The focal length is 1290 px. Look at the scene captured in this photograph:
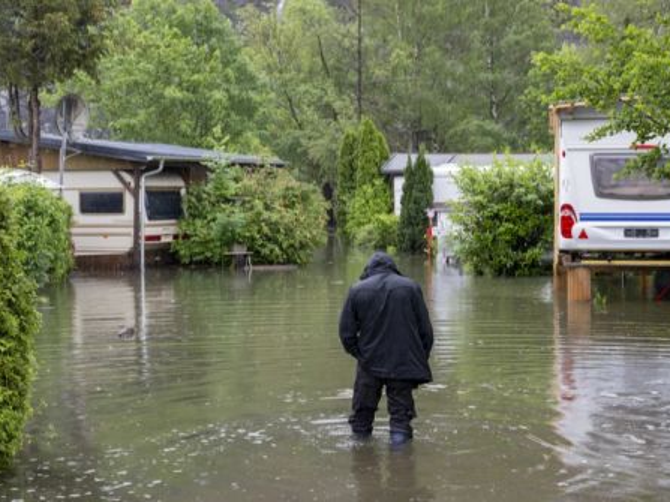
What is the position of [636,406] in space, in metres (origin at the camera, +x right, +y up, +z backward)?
(2.40, -1.24, -10.32)

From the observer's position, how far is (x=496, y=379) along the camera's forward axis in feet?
39.0

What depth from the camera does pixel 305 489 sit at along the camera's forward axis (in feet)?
25.3

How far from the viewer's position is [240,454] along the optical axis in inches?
342

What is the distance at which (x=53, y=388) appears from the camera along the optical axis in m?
11.5

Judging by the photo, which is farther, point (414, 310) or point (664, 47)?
point (664, 47)

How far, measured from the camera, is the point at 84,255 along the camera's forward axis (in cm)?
3065

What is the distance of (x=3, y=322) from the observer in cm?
796

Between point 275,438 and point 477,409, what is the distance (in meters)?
1.91

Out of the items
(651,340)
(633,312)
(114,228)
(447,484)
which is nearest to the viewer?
(447,484)

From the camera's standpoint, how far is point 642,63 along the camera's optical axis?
46.5ft

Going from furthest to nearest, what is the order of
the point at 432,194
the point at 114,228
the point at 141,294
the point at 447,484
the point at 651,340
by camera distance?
the point at 432,194
the point at 114,228
the point at 141,294
the point at 651,340
the point at 447,484

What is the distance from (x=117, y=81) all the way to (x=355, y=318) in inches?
1786

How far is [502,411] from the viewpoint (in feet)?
33.6

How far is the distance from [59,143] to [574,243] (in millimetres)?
15167

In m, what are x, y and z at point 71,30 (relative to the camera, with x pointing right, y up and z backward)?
(-5.99, 5.00, -29.28)

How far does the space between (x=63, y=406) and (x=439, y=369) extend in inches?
150

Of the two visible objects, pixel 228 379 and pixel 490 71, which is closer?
pixel 228 379

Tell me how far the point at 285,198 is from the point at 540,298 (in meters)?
13.6

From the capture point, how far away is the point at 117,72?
5324cm

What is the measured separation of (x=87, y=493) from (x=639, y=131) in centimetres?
872

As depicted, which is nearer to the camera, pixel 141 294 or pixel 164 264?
pixel 141 294

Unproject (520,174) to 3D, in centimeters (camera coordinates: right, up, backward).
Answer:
(378, 155, -2630)
